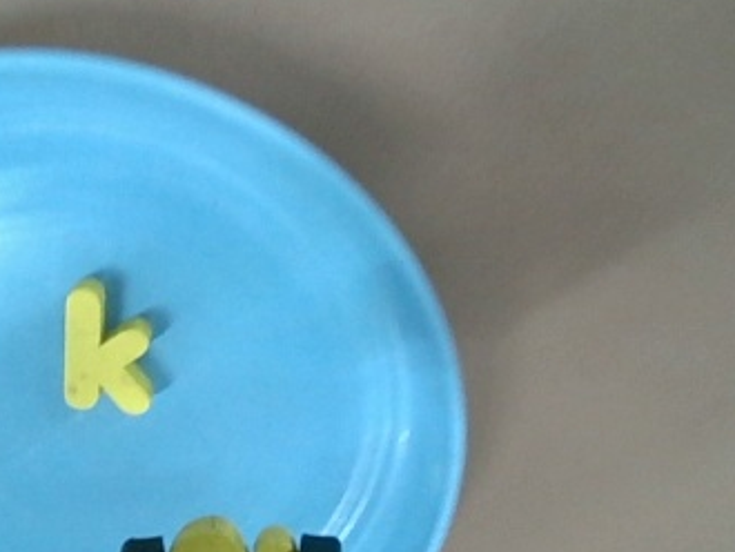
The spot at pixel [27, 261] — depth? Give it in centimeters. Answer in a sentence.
The spot at pixel [27, 261] has a depth from the camera of 20.5 centimeters.
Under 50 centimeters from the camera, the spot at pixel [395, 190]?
yes
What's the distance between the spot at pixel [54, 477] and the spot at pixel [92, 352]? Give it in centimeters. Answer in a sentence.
The estimated distance from the spot at pixel [92, 352] to the spot at pixel [54, 477] is 4.4 centimeters.
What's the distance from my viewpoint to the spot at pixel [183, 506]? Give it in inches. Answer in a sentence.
The estimated depth of the spot at pixel [183, 506] from the camera is 9.3 inches.
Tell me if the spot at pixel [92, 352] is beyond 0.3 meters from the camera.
no
